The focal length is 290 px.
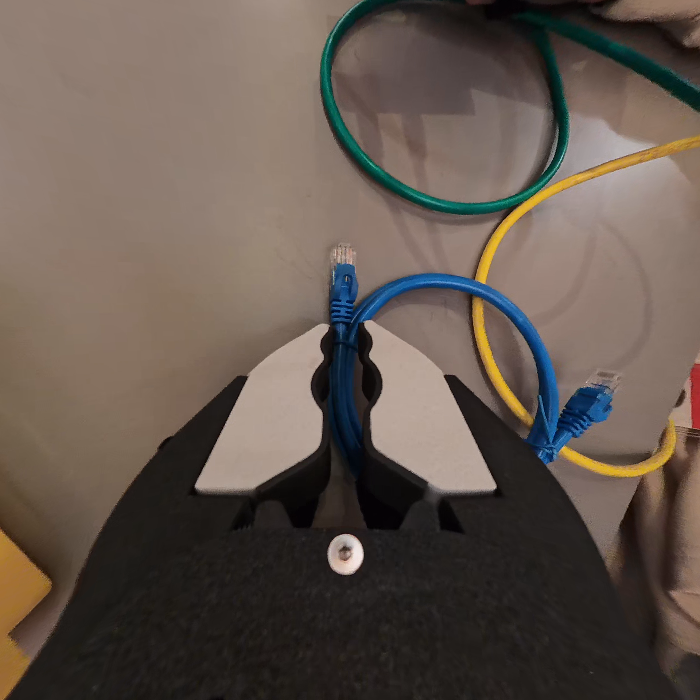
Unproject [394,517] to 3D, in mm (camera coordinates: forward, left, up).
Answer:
(140, -21, -80)

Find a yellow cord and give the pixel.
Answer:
(481,322)

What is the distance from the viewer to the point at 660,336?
0.19 meters

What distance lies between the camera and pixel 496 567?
0.05 m

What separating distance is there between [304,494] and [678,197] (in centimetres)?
31.7

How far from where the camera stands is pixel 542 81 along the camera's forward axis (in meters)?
0.20

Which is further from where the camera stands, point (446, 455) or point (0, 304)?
point (0, 304)

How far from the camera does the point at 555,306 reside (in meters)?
0.18

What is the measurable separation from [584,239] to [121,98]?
0.894 ft

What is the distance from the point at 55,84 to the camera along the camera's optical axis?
0.456 feet

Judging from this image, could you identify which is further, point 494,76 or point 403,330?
point 494,76

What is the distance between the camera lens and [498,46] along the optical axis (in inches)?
7.68

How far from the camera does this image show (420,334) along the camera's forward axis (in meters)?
0.16

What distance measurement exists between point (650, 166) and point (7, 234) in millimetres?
380

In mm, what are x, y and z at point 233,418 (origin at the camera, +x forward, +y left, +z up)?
(79, 32, -19)

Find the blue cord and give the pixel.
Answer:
(504,303)

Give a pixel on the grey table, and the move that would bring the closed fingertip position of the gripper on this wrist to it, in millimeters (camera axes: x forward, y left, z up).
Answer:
[151, 189], offset (-1, 95, 68)

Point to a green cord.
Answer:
[435,201]

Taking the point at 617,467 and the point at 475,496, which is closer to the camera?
the point at 475,496

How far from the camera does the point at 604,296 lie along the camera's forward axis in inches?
7.37

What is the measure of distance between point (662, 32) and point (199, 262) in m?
0.39
